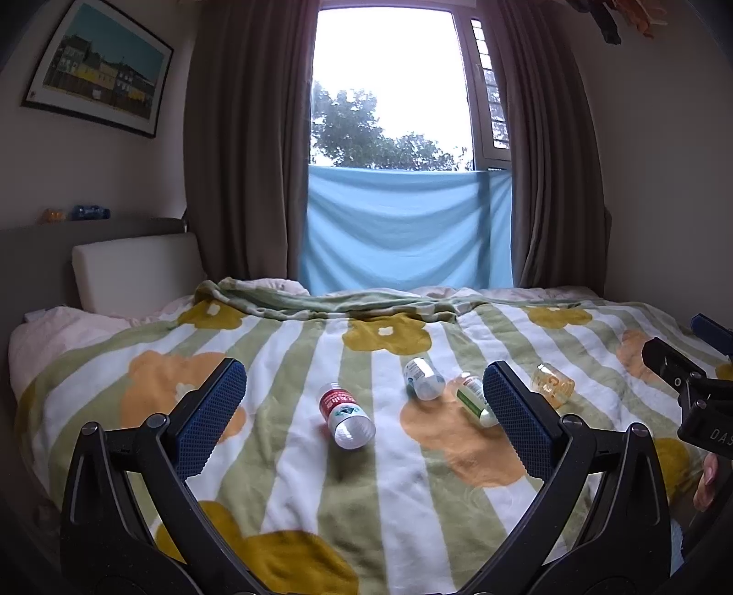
### For this image, determine the depth of the spot at pixel (393, 419). Report lengths in meters. Number only.
0.443

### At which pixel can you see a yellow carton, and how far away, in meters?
Not visible.

### Depth reading at the labelled bottle at pixel (346, 414) (meters)? Number only.
0.369

### Camera distance of the spot at pixel (198, 407) (meters)? Number only.
0.075

